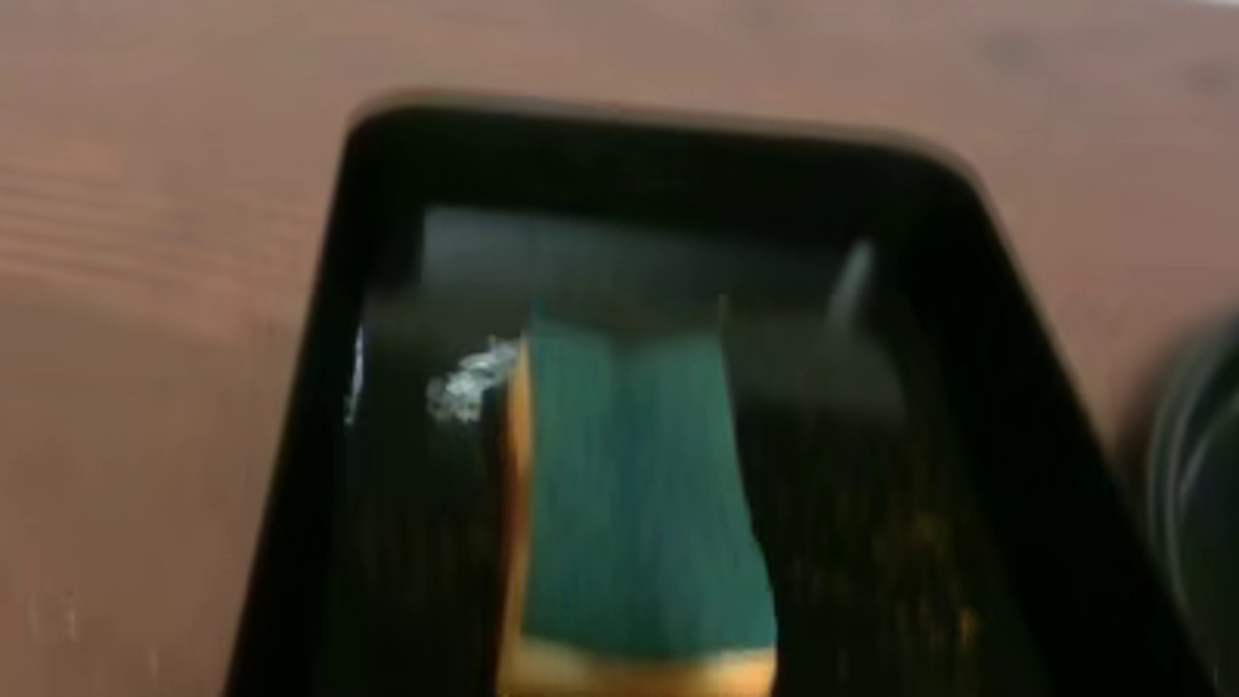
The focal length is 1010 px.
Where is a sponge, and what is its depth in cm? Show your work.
Location: (633, 521)
Edge pixels: (506, 515), (751, 515)
Size in pixels = 751 - 506 = 245 px
True size ~ 5.3 cm
Distance from the camera = focal length * true size / size in pixels = 1010 * 5.3 / 245 = 21.8 cm
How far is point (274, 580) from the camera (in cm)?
20.5
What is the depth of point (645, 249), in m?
0.318
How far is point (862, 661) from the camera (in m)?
0.232
